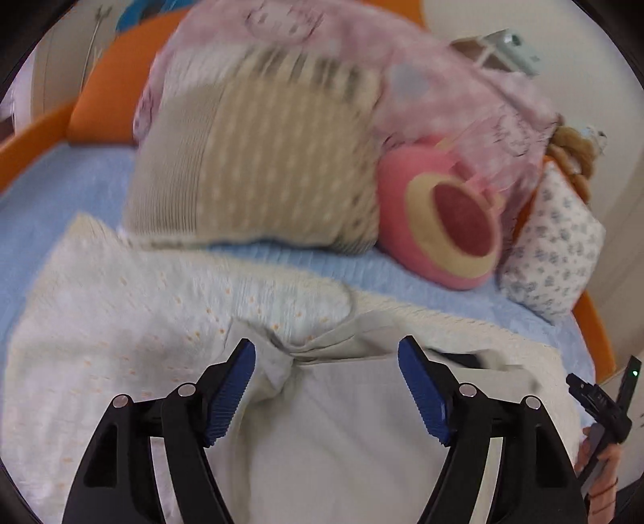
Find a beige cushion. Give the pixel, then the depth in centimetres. (262, 173), 28.6 cm
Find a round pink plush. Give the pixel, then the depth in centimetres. (439, 226), 38.8 cm
